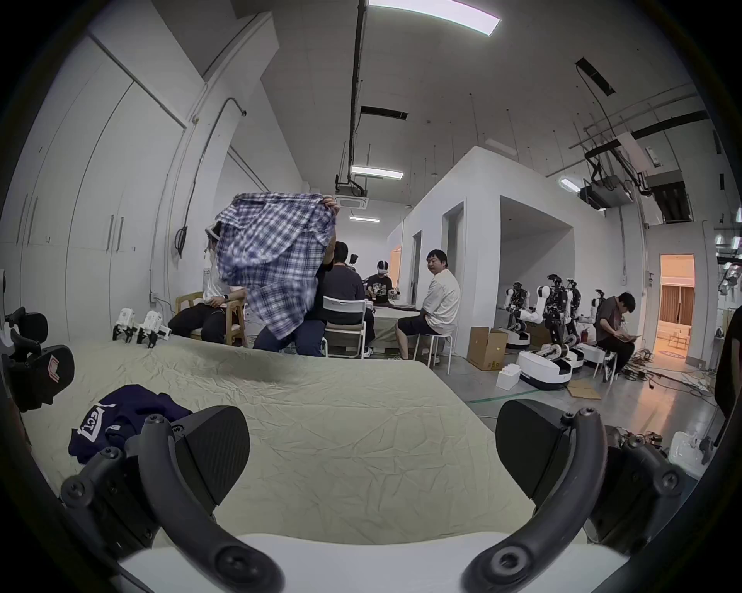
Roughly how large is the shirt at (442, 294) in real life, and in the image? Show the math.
Actual span ≈ 63.3 cm
Edge pixels: (435, 331), (447, 269)
Span in the image = √((447 - 435)² + (331 - 269)²) = 63 px
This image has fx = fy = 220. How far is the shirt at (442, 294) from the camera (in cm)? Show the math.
Depth = focal length · actual span / span in the image = 220 · 63.3 / 63 = 221.0 cm
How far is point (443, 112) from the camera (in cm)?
408.8
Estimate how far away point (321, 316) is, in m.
1.520
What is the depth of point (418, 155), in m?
6.272
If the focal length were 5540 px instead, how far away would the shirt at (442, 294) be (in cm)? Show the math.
Depth = focal length · actual span / span in the image = 5540 · 63.3 / 63 = 5566.4 cm
